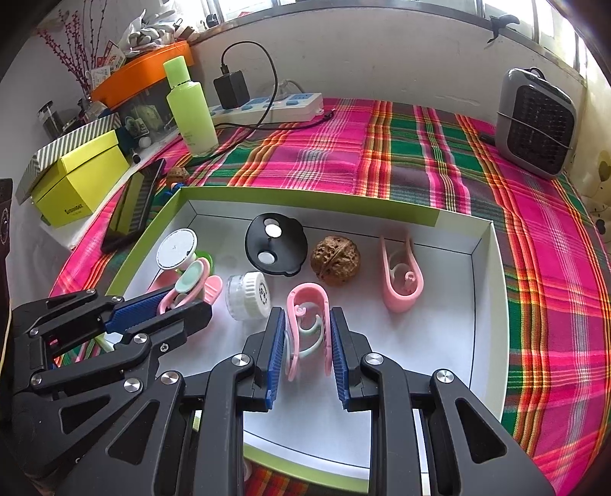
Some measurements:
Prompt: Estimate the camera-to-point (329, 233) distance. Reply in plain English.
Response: Close to 0.165 metres.

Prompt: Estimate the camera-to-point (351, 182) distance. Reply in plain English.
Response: Close to 0.198 metres.

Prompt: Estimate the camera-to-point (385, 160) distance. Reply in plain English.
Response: Close to 0.214 metres.

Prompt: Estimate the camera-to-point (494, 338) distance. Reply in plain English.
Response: Close to 0.084 metres.

